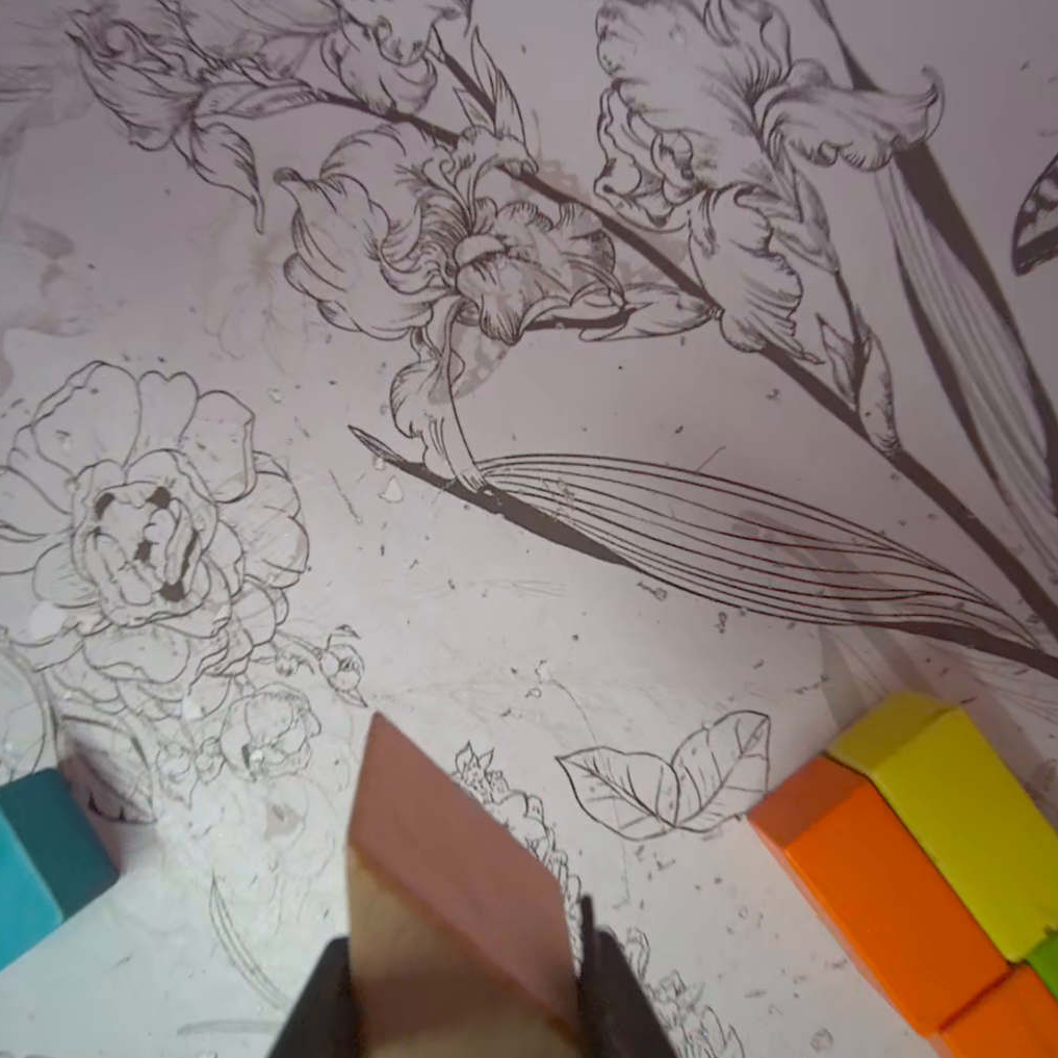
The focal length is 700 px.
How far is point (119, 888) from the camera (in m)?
0.23
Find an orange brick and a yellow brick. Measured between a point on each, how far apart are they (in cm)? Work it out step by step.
Orange brick: at (904, 926), depth ≈ 18.7 cm
Yellow brick: at (959, 801), depth ≈ 18.7 cm
Offset in the image plane ≈ 3.4 cm
Depth offset = 18.7 - 18.7 = 0.0 cm
Straight-line distance = √(offset in the image plane² + depth offset²) = √(3.4² + 0.0²) = 3.4 cm
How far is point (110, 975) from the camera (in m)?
0.23
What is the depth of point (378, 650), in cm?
22.4
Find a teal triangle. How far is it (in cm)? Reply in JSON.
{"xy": [44, 861], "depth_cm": 20.2}
